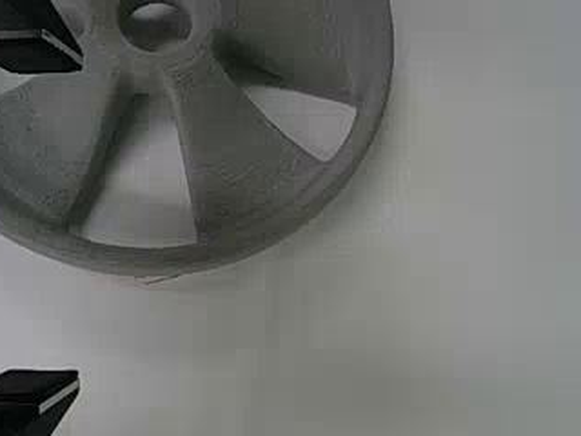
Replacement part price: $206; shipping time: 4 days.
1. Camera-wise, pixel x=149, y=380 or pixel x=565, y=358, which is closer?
It's pixel x=149, y=380.
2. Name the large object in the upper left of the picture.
A grey spoked wheel
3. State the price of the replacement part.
$206
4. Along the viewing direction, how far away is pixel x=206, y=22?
Depth: 235 millimeters.
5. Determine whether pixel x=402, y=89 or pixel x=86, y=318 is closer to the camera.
Pixel x=86, y=318 is the nearer one.
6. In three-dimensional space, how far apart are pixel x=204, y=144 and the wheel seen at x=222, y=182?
Around 26 millimeters, point to point.
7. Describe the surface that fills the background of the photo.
It is a plain, smooth, whitish-grey surface.
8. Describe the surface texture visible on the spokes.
The spokes have a slightly rough, matte finish with fine wavy lines on them.
